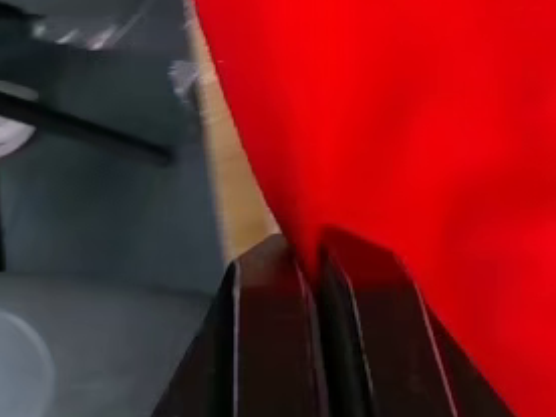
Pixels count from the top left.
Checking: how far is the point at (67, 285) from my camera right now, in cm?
The point at (67, 285) sits 30.8 cm from the camera.
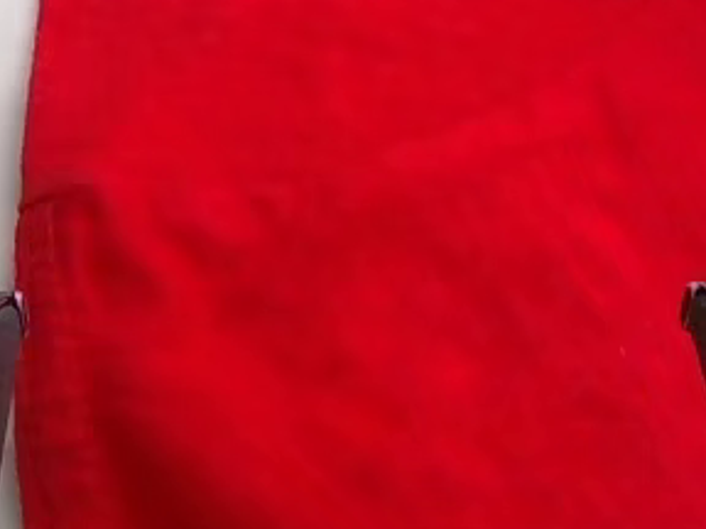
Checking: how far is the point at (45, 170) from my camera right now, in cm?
The point at (45, 170) sits 13.6 cm from the camera.
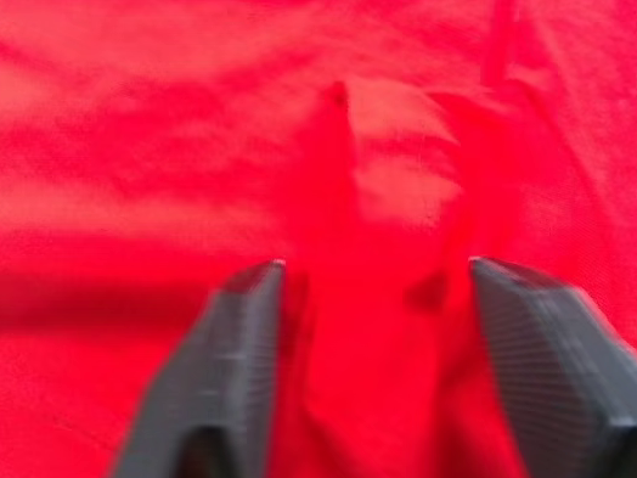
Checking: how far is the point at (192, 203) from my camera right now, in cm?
The point at (192, 203) sits 10.4 cm from the camera.
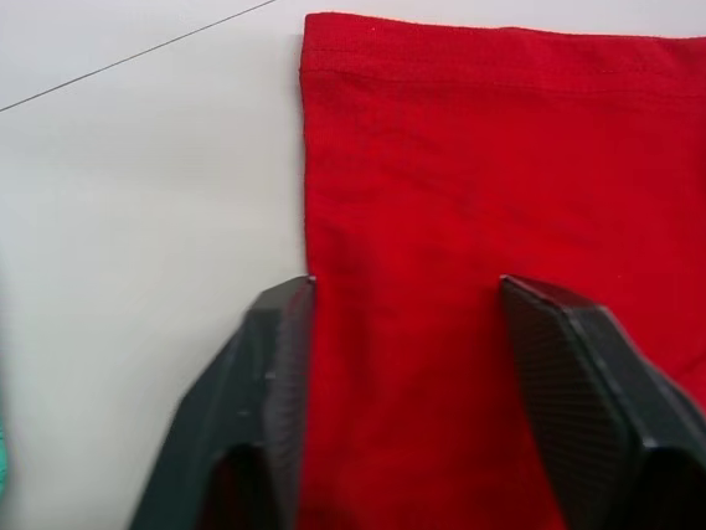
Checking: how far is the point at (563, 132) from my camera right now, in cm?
The point at (563, 132) sits 12.0 cm from the camera.
